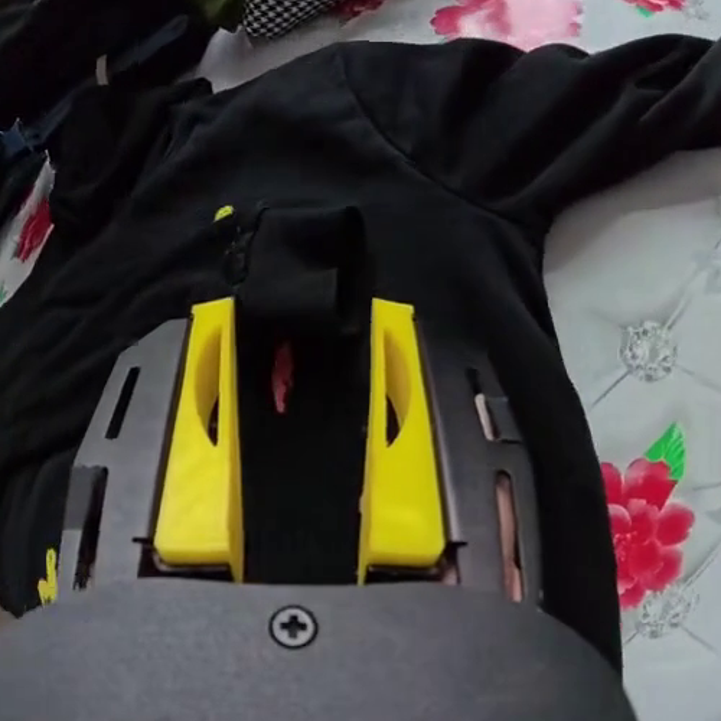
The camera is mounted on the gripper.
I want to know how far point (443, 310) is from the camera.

Around 25.6cm

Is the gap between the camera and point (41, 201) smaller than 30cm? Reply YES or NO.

NO

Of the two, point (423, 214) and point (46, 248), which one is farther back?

Point (46, 248)

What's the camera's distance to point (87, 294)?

Around 39.8cm

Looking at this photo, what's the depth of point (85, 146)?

Around 40.6cm

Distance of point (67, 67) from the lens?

Around 41.1cm

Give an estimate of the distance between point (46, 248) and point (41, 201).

Around 27.2cm

